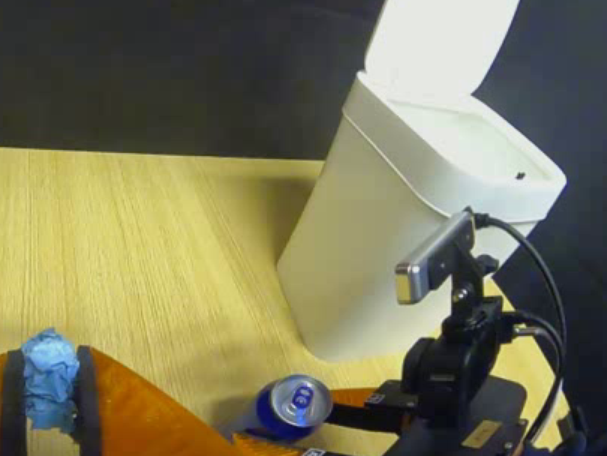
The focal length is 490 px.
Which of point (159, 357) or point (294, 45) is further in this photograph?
point (294, 45)

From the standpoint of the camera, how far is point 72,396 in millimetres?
115

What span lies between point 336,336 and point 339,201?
0.159 m

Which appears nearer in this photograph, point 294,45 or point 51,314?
point 51,314

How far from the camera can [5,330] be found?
1.293 feet

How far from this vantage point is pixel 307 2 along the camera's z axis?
54.8 centimetres

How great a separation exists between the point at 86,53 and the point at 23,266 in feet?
0.960

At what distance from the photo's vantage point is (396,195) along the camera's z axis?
0.423 meters

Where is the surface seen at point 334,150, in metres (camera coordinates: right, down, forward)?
(0.036, -0.089, 0.512)

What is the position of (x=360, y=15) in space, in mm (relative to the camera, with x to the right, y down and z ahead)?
(102, -301, 595)

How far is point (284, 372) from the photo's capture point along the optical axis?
514mm

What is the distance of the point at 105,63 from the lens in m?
0.499

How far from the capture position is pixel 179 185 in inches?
26.82

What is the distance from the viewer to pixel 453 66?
1.759 feet

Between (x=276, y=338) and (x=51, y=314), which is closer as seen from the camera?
(x=51, y=314)

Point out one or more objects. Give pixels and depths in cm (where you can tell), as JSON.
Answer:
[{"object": "blue crumpled paper ball", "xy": [48, 362], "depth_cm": 11.7}, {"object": "white bin", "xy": [396, 230], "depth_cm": 42.8}, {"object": "blue pop can", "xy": [291, 405]}]

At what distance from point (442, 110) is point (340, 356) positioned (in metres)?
0.331

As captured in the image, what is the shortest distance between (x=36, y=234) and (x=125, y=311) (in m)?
0.154
